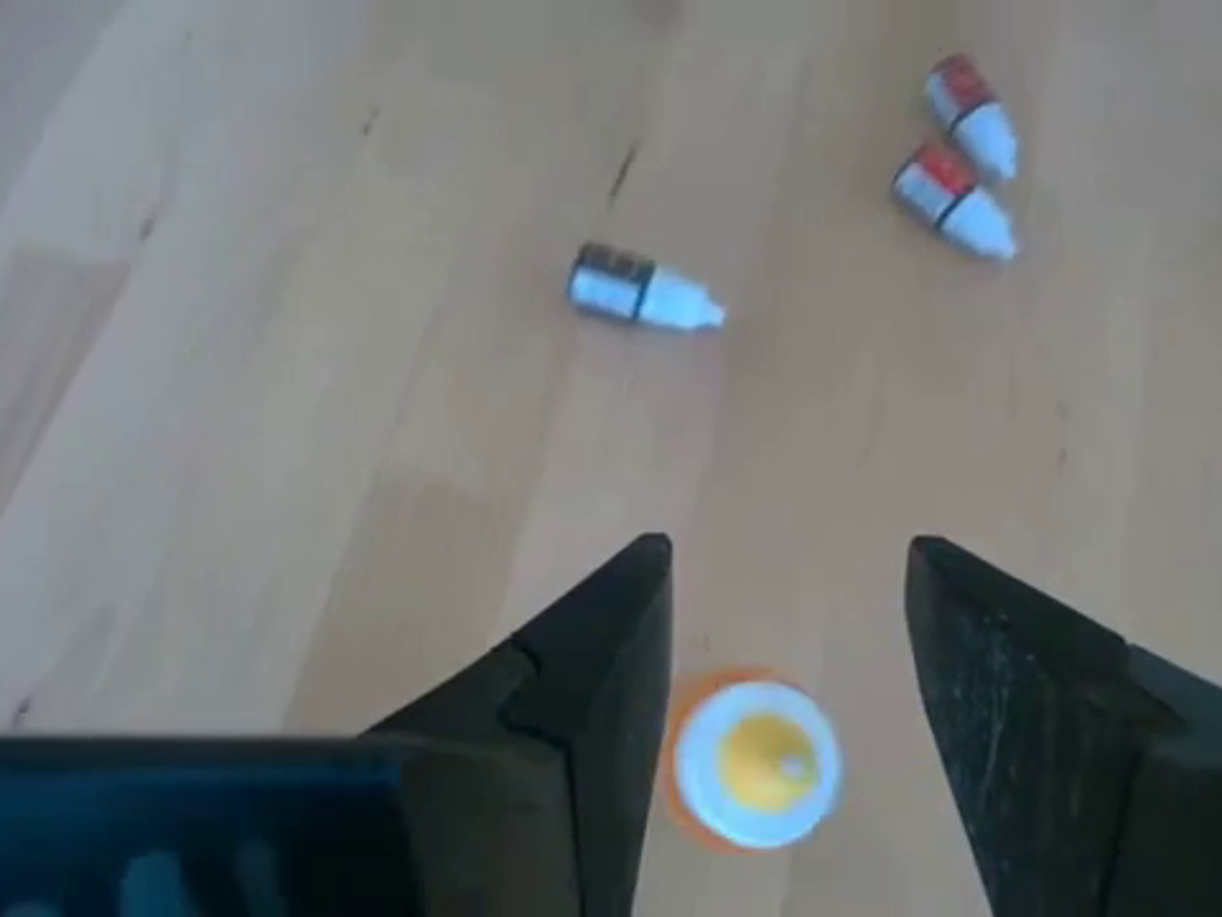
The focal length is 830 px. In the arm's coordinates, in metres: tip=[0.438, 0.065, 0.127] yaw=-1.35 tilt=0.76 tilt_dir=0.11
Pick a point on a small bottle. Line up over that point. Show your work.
Small bottle: pixel (635, 291)
Where the gripper would land: (698, 706)
Error right in the picture ≈ -0.022 m
Error up in the picture ≈ 0.118 m
Picture right, in the arm's axes = (cos(yaw), sin(yaw)) = (cos(-1.35), sin(-1.35)) = (0.219, -0.976)
Picture up, in the arm's axes = (-sin(yaw), cos(yaw)) = (0.976, 0.219)
Move = error right × picture right + error up × picture up = -0.022 × (0.219, -0.976) + 0.118 × (0.976, 0.219) = (0.110, 0.047) m
Goal = tip + move = (0.438, 0.065) + (0.110, 0.047) = (0.548, 0.112) m
Length of the move = √(0.110² + 0.047²) = 0.120 m
Already lined up (within 0.02 m)? 0.120 ≥ 0.02, so no
